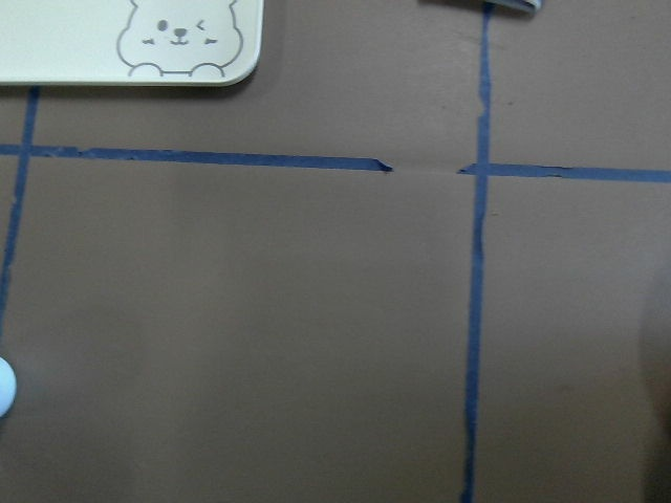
1. Please tell me the depth of the point at [253, 468] as seen from the camera.
15.0 inches
2. Compute the depth of the point at [571, 108] in camera coordinates.
15.8 inches
3. How far away does the point at [450, 121] sit from the point where this was shot?
16.0 inches
4. How far is the point at [476, 127] from me, looking through this camera?
15.9 inches
5. Depth reading at the point at [295, 398]?
15.2 inches
6. Need depth of the point at [330, 313] from the camera.
15.5 inches
